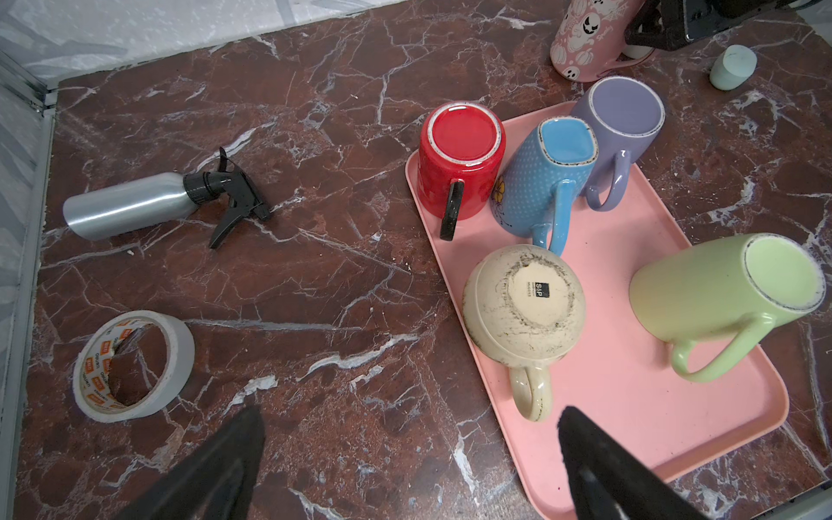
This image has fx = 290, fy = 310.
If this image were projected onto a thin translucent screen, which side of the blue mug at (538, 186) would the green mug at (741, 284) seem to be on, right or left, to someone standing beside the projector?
Right

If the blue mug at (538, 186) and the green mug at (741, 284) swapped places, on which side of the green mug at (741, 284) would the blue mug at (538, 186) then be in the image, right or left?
Right

